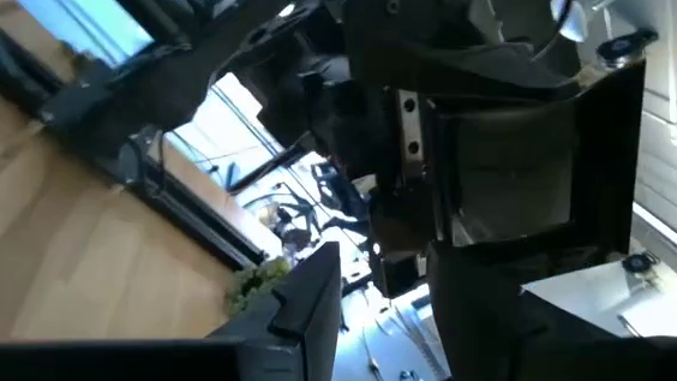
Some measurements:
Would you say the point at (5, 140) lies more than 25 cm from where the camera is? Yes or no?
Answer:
Yes.
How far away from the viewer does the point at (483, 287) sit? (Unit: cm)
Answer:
Around 7.4 cm.
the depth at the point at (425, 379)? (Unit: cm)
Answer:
Around 441.5 cm.
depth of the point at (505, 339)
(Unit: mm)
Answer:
Around 61 mm.
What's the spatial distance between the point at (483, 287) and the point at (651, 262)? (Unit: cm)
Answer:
Around 549.0 cm.
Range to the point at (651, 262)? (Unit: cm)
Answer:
Around 421.9 cm.
